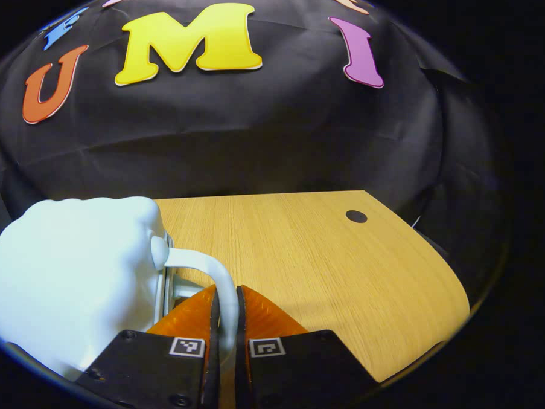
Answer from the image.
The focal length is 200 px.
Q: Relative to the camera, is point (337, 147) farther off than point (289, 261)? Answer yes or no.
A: yes
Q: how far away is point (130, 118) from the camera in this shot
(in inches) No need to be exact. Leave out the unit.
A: 11
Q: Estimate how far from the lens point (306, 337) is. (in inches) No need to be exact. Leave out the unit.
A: 3
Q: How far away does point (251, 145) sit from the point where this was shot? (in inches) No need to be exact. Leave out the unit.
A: 16
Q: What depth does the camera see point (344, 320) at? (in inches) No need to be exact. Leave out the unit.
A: 7
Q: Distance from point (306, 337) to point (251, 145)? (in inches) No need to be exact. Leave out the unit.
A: 16
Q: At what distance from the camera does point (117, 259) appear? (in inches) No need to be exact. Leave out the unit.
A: 3
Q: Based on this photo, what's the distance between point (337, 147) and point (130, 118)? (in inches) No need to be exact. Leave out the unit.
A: 19
